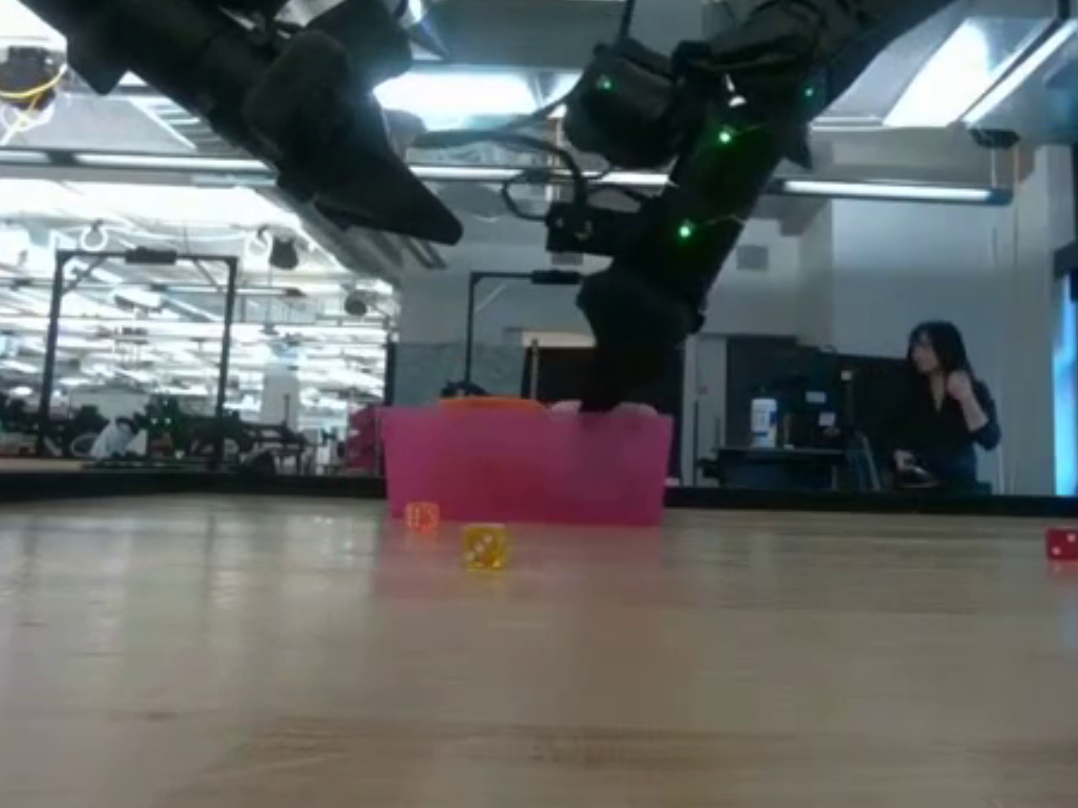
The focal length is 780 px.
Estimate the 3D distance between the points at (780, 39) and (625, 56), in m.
0.106
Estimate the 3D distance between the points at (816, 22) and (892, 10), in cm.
4.6
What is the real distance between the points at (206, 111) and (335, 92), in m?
0.070
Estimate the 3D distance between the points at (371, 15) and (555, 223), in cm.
14.8
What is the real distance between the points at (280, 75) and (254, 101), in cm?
1.7
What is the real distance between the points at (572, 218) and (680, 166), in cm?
7.4
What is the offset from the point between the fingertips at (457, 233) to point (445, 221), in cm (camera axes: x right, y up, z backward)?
-0.4, 0.4, 1.1
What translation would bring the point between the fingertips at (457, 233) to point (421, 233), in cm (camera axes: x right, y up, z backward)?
-2.1, 0.0, -0.2
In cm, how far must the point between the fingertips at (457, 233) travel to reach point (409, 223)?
2.9
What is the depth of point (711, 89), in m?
0.479
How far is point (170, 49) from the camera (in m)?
0.403
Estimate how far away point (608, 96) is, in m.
0.480
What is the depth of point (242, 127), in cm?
34.9
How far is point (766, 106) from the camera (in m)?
0.485
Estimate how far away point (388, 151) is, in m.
0.421
